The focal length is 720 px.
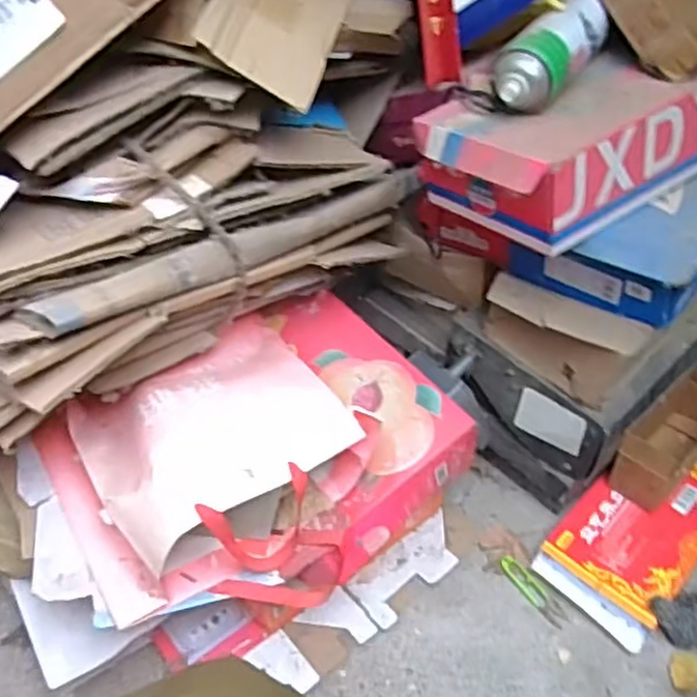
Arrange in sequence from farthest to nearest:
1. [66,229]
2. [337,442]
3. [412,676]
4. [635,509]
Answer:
[635,509] > [412,676] > [337,442] > [66,229]

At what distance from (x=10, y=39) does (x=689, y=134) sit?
0.750 m

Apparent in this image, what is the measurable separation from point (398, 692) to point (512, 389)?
0.436 m

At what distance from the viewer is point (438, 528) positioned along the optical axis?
1.071 meters

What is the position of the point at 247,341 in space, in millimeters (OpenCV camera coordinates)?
(-137, -10, 971)

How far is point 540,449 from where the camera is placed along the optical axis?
1027 mm

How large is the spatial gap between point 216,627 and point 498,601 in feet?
1.283

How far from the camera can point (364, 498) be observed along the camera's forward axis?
0.888 m

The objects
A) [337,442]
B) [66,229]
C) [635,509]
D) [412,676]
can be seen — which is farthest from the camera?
[635,509]

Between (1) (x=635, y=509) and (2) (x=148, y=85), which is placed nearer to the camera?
(2) (x=148, y=85)

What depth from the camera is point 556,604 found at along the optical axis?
0.983 m

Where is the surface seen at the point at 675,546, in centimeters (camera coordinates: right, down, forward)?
(46.8, 28.3, 100.7)

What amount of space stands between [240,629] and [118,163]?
2.042 feet

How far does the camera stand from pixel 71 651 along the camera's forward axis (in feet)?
2.817

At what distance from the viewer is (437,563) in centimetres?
102.9

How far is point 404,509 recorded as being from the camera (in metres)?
0.895

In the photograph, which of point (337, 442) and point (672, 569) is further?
point (672, 569)

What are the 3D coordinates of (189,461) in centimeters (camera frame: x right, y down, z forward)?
(-17.8, 12.6, 80.1)

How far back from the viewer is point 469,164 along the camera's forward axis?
818 millimetres

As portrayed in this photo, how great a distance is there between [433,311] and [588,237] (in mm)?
374

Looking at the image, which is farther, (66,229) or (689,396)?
(689,396)

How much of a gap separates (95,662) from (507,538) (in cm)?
58.3

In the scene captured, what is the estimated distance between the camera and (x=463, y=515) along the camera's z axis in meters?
1.092
